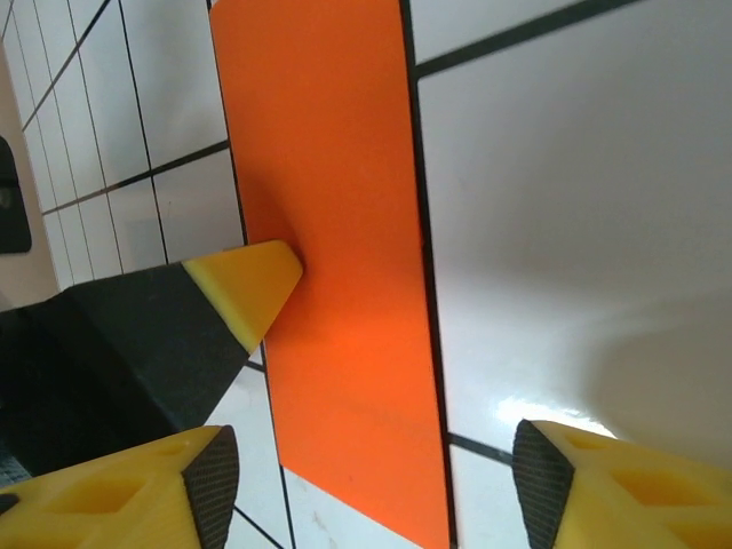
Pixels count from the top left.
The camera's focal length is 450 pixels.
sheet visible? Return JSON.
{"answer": true}

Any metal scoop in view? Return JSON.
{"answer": false}

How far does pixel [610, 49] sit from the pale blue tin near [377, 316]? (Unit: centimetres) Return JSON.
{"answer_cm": null}

